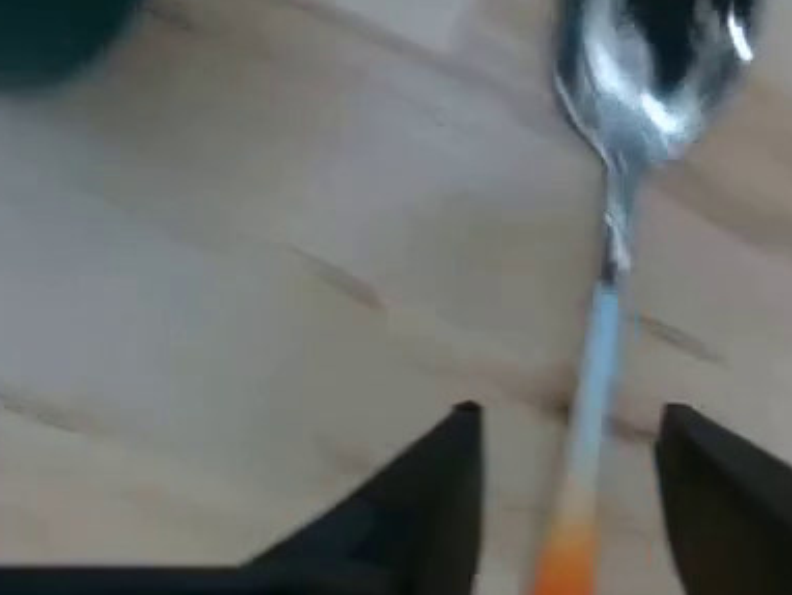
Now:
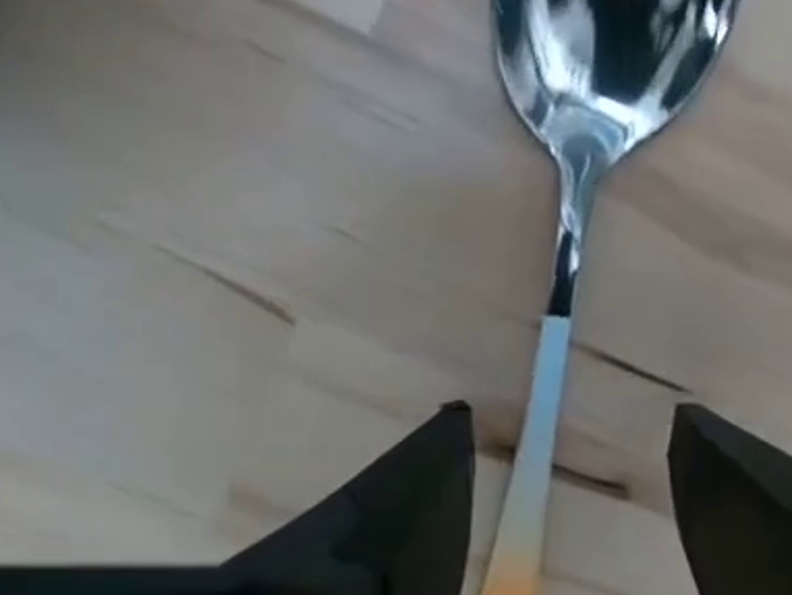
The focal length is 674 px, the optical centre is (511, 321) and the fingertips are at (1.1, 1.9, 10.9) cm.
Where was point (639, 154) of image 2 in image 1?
[679, 155]
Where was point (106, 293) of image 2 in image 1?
[221, 289]
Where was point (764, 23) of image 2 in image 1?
[786, 42]
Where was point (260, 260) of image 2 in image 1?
[351, 255]
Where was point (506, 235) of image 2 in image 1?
[560, 228]
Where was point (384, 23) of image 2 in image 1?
[456, 47]
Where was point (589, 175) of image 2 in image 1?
[632, 174]
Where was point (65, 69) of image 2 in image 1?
[187, 96]
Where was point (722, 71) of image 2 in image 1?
[750, 82]
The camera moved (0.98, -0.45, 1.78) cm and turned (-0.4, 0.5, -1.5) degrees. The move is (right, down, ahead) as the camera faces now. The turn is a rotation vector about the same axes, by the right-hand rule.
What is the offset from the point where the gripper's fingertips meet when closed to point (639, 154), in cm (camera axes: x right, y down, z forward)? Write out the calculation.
Match in image 1: (679, 155)
Lens distortion: small
Without the rotation = (679, 155) rotated by (0.4, -0.5, 1.5) degrees = (677, 155)
Shift in x = 677 - 639 = 38 px
Pixels from centre = 677 - 511 = 166 px
Depth = (focal length * move right - pixels from centre * move ahead) / shift = (674 * 0.98 - 166 * 1.78) / 38 = (660.52 - 295.48) / 38 = 365.04 / 38 = 9.6 cm
Right of the camera = (x - centre x) * depth / focal length = (639 - 511) * 9.6 / 674 = 1.8 cm
Down from the camera = (y - centre y) * depth / focal length = (154 - 321) * 9.6 / 674 = -2.4 cm
From the fingertips = (right, down, depth) - fingertips = (1.8, -2.4, 9.6) - (1.1, 1.9, 10.9) = (0.7, -4.3, -1.3) cm
Between the fingers? no
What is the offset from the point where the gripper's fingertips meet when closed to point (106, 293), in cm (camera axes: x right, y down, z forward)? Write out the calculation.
Match in image 1: (221, 289)
Lens distortion: small
Without the rotation = (221, 289) rotated by (0.4, -0.5, 1.5) degrees = (215, 276)
Shift in x = 215 - 106 = 109 px
Pixels from centre = 215 - 511 = -296 px
Depth = (focal length * move right - pixels from centre * move ahead) / shift = (674 * 0.98 - (-296) * 1.78) / 109 = (660.52 - (-526.88)) / 109 = 1187.4 / 109 = 10.9 cm
Right of the camera = (x - centre x) * depth / focal length = (106 - 511) * 10.9 / 674 = -6.5 cm
Down from the camera = (y - centre y) * depth / focal length = (293 - 321) * 10.9 / 674 = -0.5 cm
From the fingertips = (right, down, depth) - fingertips = (-6.5, -0.5, 10.9) - (1.1, 1.9, 10.9) = (-7.6, -2.4, 0.0) cm
Between the fingers? no
